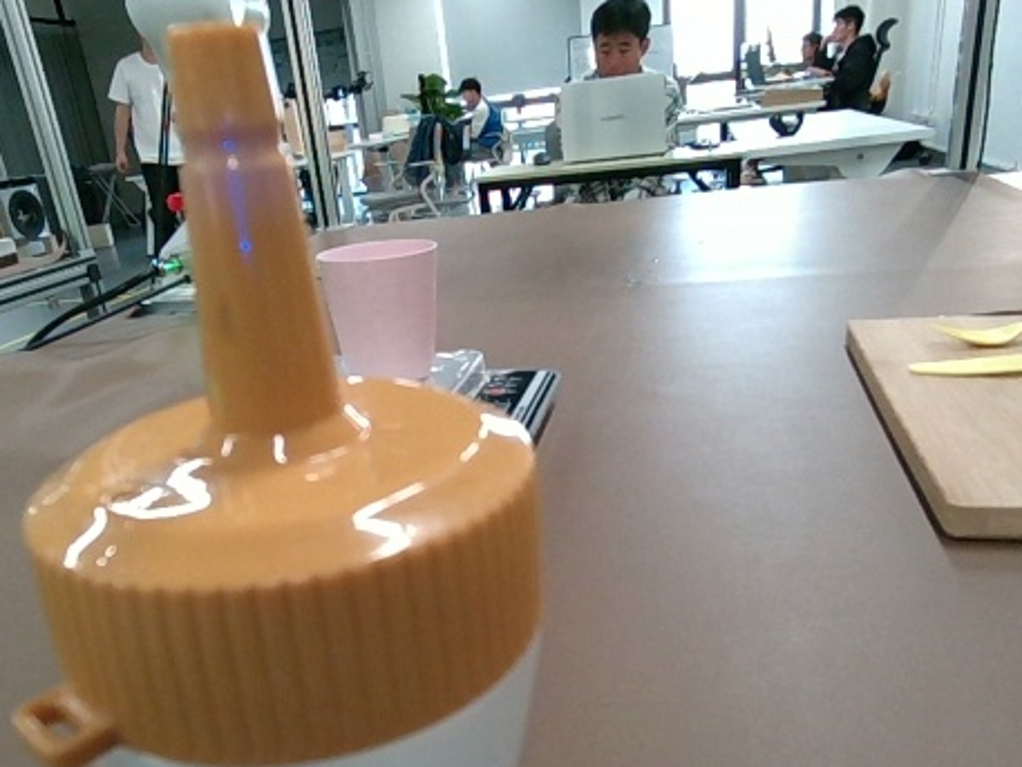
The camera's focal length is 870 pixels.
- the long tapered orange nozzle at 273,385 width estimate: 1.1 centimeters.
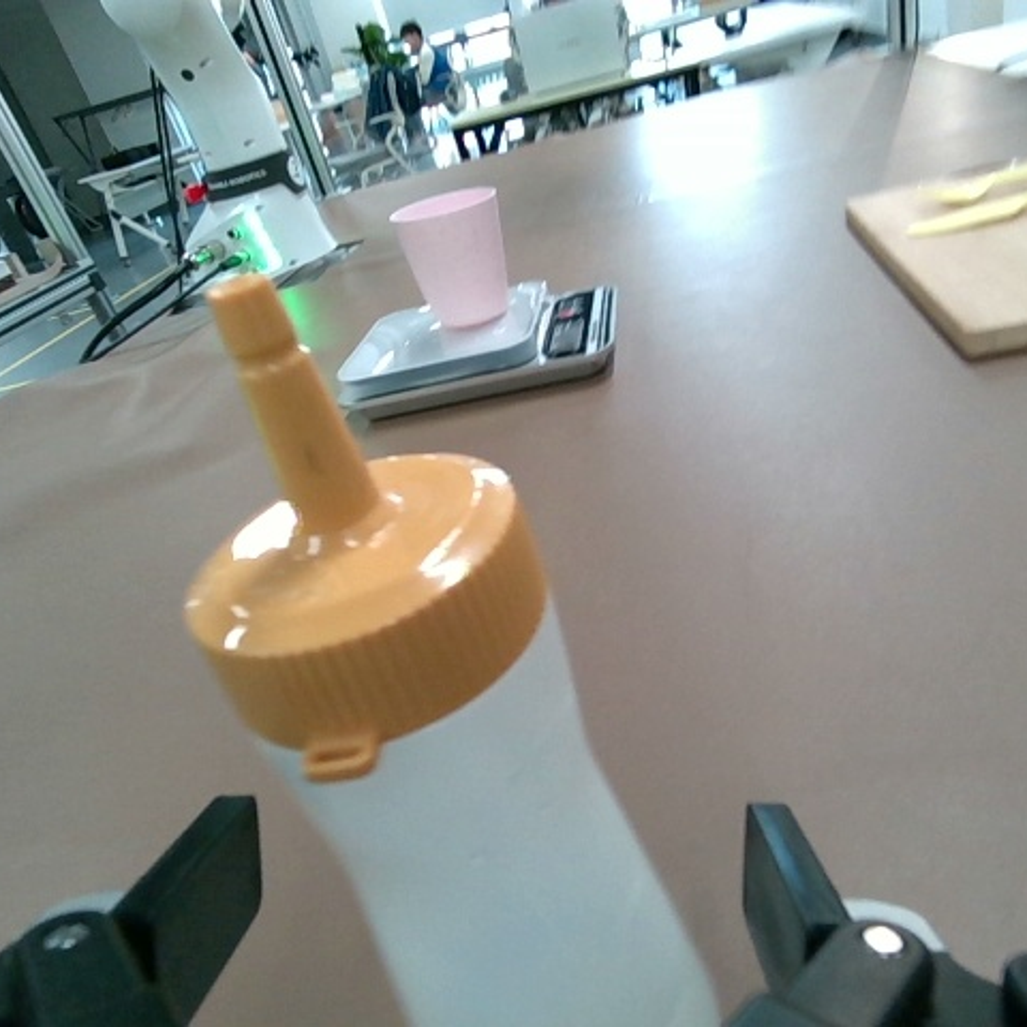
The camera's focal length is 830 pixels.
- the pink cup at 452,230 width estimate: 6.7 centimeters.
